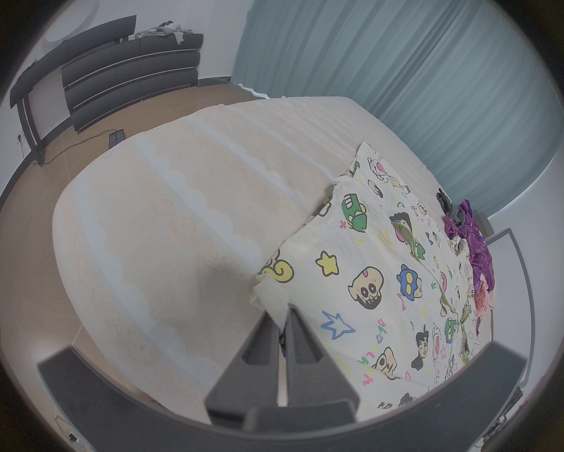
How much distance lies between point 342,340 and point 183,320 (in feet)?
0.34

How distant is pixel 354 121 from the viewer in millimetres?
460

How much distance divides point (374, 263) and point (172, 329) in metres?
0.17

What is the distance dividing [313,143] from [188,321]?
10.81 inches

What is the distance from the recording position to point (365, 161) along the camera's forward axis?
0.26 m

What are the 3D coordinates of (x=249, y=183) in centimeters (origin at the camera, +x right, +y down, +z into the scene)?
(-3.0, -3.9, 13.9)

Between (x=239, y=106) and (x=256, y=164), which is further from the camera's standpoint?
(x=239, y=106)

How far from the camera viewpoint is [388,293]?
0.12m

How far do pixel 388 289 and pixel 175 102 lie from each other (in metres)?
1.67

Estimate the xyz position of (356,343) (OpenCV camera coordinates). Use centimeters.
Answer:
(5.6, 8.7, 8.9)

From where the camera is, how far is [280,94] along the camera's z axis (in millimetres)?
1338

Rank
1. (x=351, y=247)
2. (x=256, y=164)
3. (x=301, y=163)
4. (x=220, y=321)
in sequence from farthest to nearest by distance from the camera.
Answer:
(x=301, y=163) → (x=256, y=164) → (x=351, y=247) → (x=220, y=321)

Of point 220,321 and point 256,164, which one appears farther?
point 256,164

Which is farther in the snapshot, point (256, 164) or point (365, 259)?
point (256, 164)

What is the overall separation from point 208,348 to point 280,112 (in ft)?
1.17

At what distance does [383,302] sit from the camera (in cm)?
11.7

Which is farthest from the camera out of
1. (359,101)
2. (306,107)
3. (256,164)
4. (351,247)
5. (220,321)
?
(359,101)

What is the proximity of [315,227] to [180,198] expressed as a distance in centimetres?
11.2

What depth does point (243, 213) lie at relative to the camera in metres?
0.12

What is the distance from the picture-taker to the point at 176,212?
0.10 metres

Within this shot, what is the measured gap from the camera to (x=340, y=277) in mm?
109

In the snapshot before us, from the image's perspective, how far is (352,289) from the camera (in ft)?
0.35

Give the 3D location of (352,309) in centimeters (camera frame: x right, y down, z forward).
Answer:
(5.5, 6.5, 10.3)
